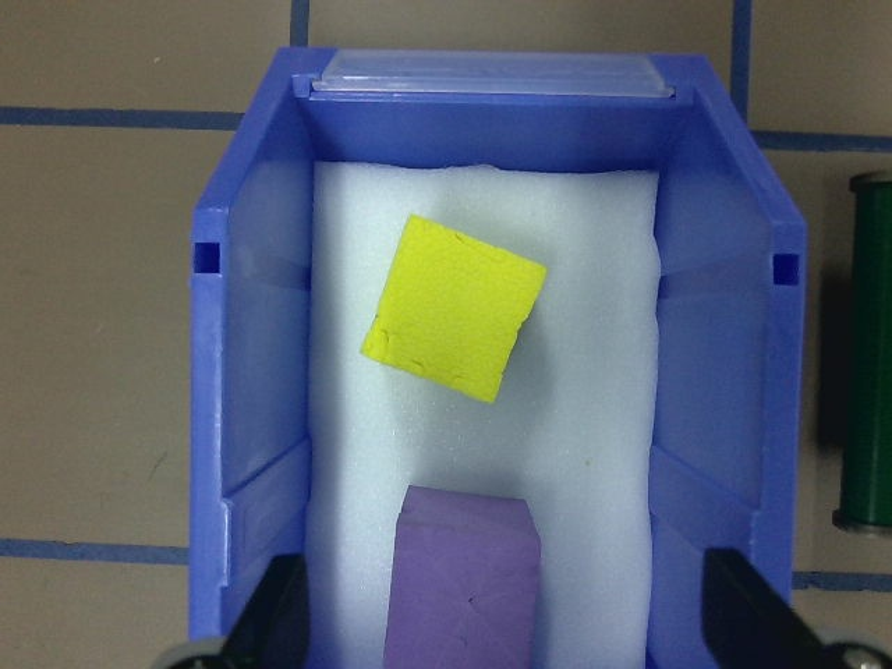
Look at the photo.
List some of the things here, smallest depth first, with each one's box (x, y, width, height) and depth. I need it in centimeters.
- blue plastic bin: [190, 49, 616, 620]; 24.1 cm
- yellow foam cube: [361, 215, 185, 188]; 25.7 cm
- purple block: [385, 486, 156, 183]; 25.9 cm

